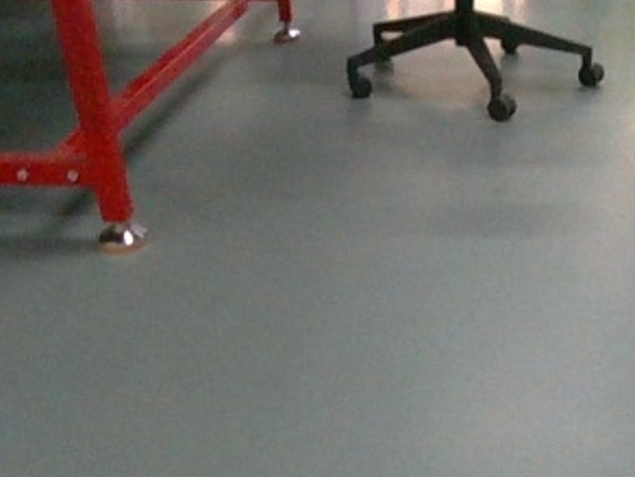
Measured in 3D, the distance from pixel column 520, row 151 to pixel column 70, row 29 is 0.9 m.
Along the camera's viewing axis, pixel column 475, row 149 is 1.8 m out.
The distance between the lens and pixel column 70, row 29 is 1.3 m.
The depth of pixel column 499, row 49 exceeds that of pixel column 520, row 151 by 0.7 m.
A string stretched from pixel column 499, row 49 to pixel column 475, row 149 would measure 0.8 m.
